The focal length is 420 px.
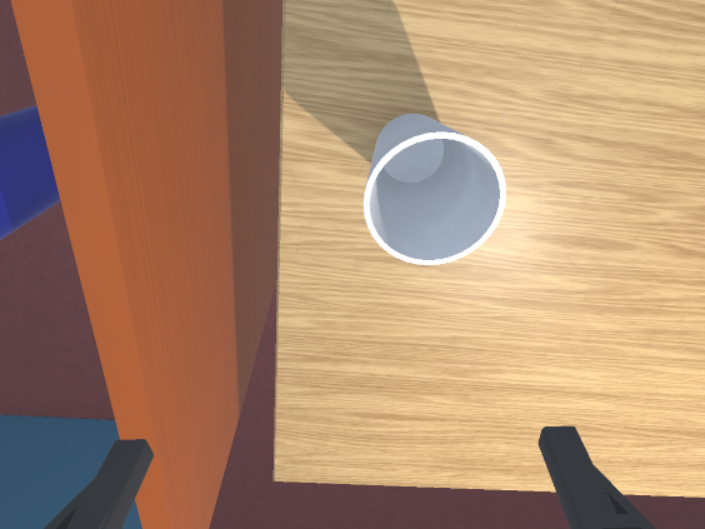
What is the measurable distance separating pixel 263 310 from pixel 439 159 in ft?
1.523

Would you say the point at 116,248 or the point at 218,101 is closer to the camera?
the point at 116,248

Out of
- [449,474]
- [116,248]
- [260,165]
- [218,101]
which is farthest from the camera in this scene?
[260,165]

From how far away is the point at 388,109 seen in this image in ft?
0.886

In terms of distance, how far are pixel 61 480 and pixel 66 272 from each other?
28.58 inches

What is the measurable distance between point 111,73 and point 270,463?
1953 mm

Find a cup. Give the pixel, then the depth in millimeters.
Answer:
(431, 191), 274 millimeters

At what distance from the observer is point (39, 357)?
1547 millimetres

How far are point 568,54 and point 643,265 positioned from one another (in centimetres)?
18.2

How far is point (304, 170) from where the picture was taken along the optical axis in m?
0.291

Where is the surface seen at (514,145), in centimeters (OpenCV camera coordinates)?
(11.0, -8.1, 28.2)

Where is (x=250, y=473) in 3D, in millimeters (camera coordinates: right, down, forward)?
(-444, 913, 1906)

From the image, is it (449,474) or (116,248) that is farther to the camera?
(449,474)

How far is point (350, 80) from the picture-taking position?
10.28 inches

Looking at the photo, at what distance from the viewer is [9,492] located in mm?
1452

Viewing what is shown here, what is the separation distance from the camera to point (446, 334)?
367mm

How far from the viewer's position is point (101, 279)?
205 millimetres

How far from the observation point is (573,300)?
34.9 centimetres
